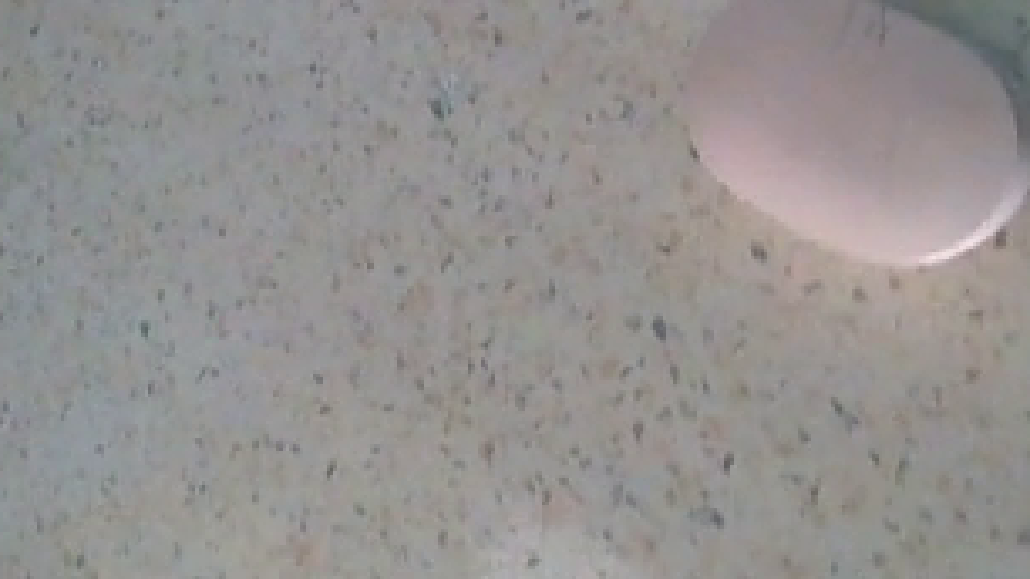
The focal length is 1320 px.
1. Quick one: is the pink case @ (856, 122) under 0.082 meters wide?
Yes.
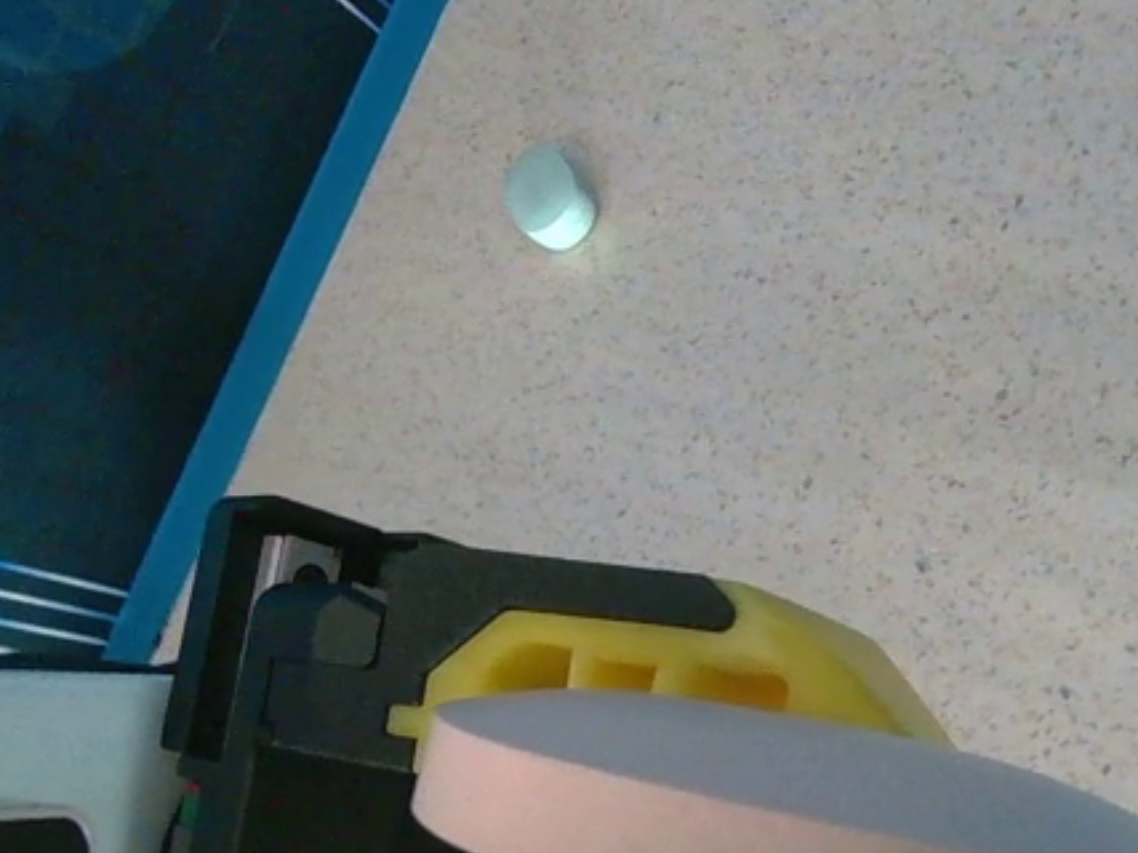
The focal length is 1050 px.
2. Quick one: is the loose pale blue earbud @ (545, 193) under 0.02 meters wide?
No.
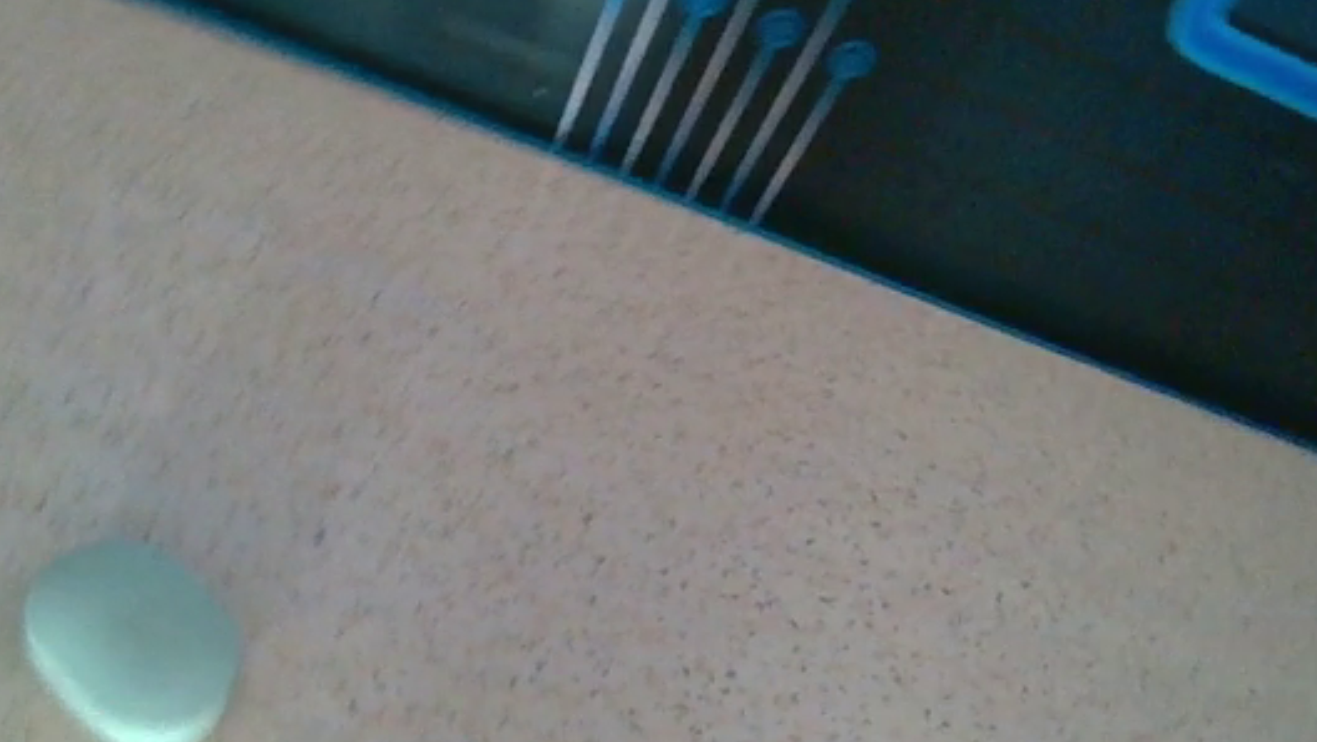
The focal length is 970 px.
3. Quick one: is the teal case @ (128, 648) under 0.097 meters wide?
Yes.
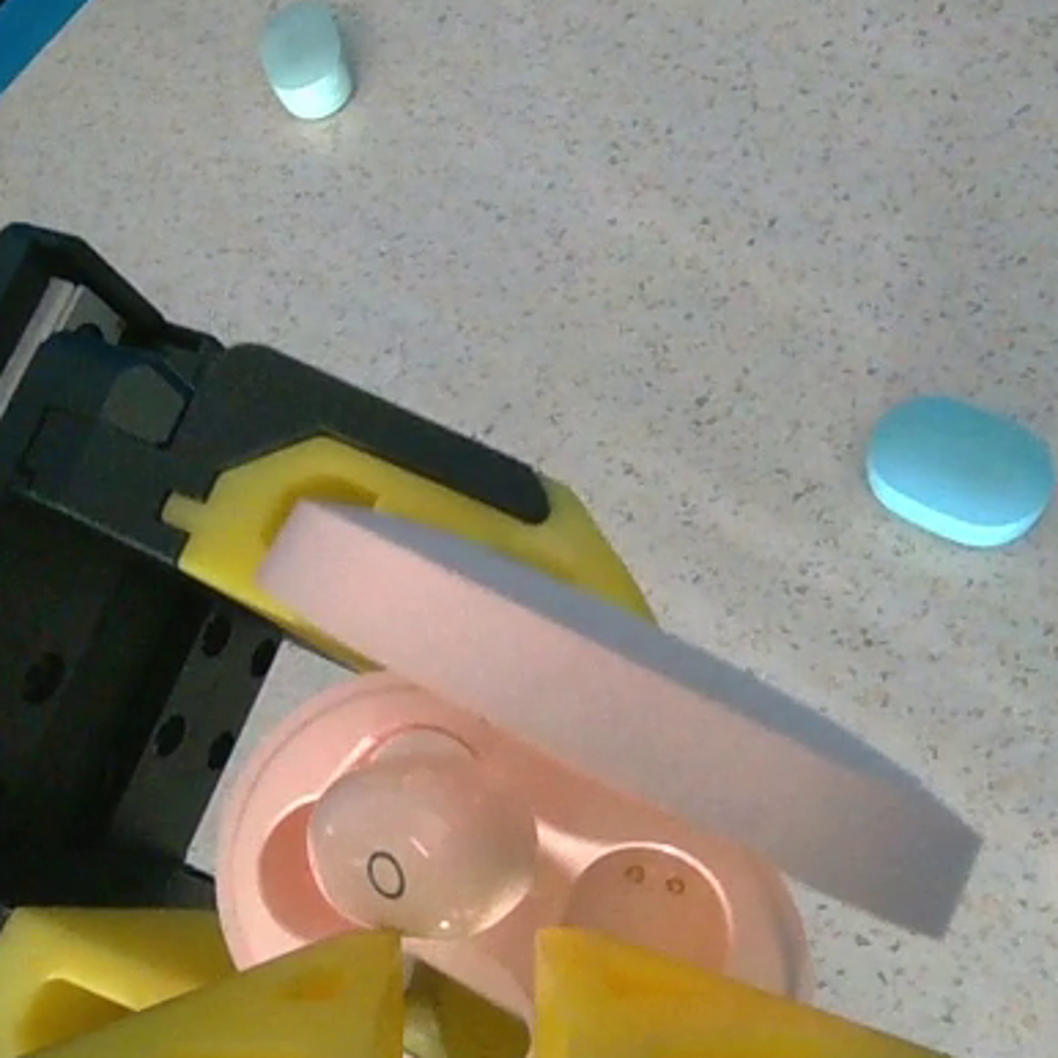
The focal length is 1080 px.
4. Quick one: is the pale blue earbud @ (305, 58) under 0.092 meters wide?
Yes.
